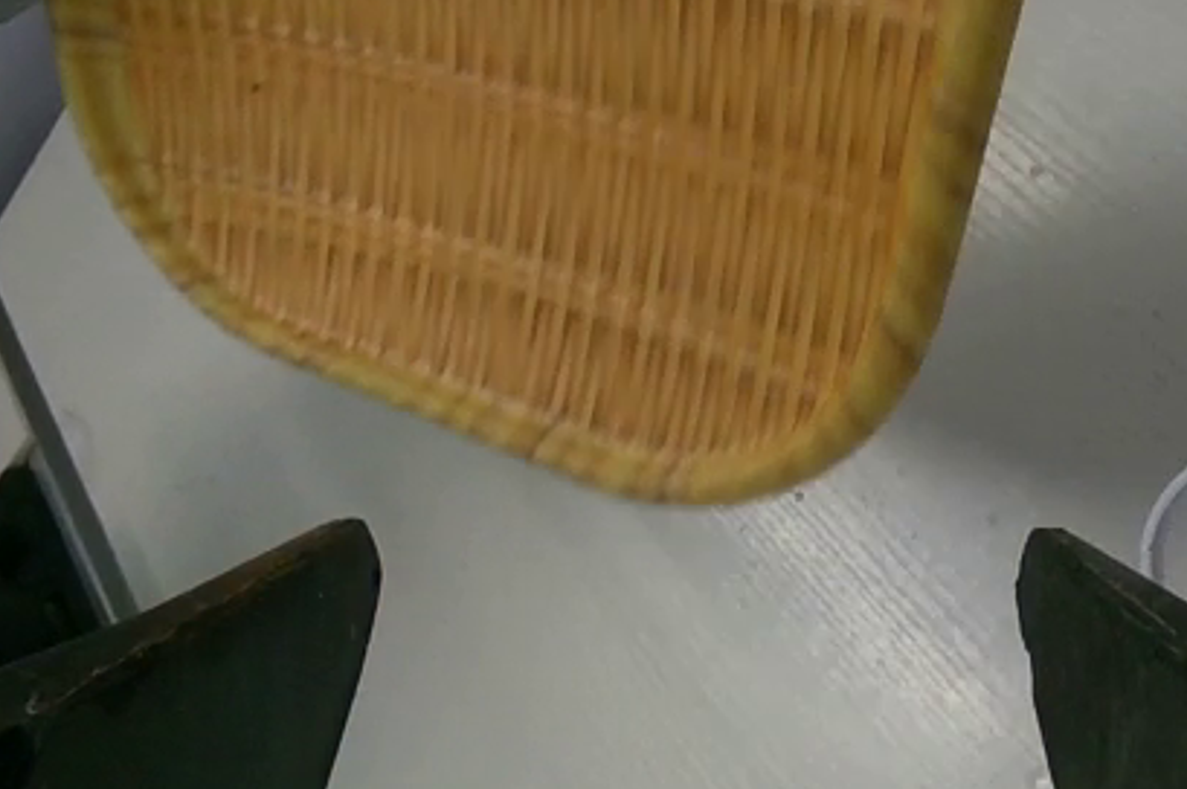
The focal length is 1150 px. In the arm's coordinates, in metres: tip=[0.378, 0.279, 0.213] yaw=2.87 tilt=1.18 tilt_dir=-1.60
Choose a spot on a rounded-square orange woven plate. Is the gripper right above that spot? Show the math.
Rounded-square orange woven plate: pixel (564, 65)
Going straight down, the gripper lands at: (1083, 619)
Gap right in the image ≈ -0.037 m
Gap up in the image ≈ 0.087 m
Image right, in the arm's axes = (cos(yaw), sin(yaw)) = (cos(2.87), sin(2.87)) = (-0.963, 0.268)
Image up, in the arm's axes = (-sin(yaw), cos(yaw)) = (-0.268, -0.963)
Move = gap right · image right + gap up · image up = -0.037 · (-0.963, 0.268) + 0.087 · (-0.268, -0.963) = (0.012, -0.094) m
Goal = tip + move = (0.378, 0.279) + (0.012, -0.094) = (0.390, 0.185) m
Length of the move = √(0.012² + (-0.094)²) = 0.095 m
Lined up (within 0.02 m)? 0.095 ≥ 0.02, so no
